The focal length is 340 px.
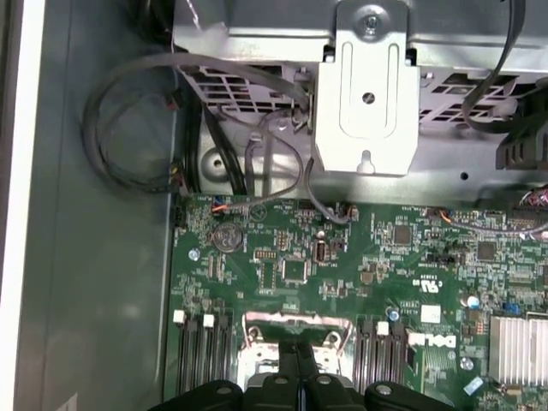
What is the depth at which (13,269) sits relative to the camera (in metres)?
0.096

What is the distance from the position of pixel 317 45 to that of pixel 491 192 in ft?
0.580

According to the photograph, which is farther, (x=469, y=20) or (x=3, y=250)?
(x=469, y=20)

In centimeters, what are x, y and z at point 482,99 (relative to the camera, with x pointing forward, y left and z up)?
(19.8, -12.3, 6.5)

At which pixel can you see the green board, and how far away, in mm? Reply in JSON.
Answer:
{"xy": [343, 257], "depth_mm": 239}

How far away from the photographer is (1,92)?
9.7cm

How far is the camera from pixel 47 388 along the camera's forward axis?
12.6 centimetres

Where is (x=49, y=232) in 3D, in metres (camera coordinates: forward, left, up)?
(0.122, 0.082, -0.008)

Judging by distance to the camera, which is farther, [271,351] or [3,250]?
[271,351]

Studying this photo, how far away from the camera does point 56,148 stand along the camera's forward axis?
123 mm

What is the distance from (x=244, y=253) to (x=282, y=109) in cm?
10.6

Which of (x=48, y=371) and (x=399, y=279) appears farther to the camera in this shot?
(x=399, y=279)

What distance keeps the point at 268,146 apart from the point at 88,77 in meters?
0.140

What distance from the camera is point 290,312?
0.239 metres

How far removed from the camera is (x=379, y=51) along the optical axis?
16.0 centimetres

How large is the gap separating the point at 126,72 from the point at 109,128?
0.024 meters

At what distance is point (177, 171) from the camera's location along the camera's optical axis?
22.5 cm

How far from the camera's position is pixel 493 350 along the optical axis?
0.227m
